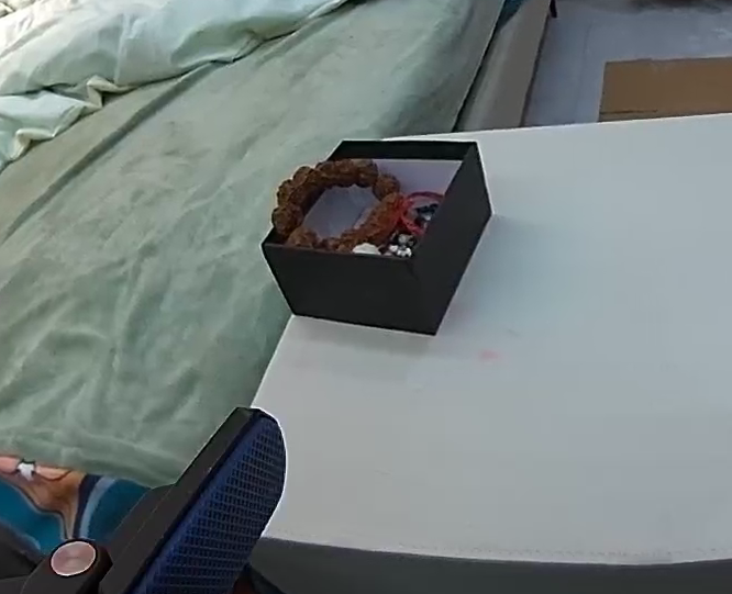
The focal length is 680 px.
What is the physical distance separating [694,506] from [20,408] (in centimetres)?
46.9

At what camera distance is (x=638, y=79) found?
1.377m

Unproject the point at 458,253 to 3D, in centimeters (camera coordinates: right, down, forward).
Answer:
(5.7, -2.7, 41.4)

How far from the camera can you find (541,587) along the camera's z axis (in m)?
0.291

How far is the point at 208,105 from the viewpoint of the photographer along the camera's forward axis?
2.568 ft

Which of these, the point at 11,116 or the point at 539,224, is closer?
the point at 539,224

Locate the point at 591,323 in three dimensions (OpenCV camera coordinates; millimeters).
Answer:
(125, 16, 363)

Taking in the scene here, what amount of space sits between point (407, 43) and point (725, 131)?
43.3 centimetres

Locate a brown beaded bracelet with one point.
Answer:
[337, 197]

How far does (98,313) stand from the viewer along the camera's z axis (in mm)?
530

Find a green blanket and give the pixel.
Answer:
(145, 213)

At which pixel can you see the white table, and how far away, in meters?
(662, 347), 0.332 meters

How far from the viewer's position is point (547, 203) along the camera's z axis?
1.477ft

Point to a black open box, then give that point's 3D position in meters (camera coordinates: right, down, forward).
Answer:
(376, 287), at (0.006, -0.006, 0.387)

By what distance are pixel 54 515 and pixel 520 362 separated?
12.61 inches

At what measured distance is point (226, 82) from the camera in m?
0.827

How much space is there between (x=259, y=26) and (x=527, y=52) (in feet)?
2.039

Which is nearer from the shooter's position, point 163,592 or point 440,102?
point 163,592

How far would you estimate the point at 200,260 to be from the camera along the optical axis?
0.537 m

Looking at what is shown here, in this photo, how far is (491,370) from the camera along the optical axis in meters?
0.364
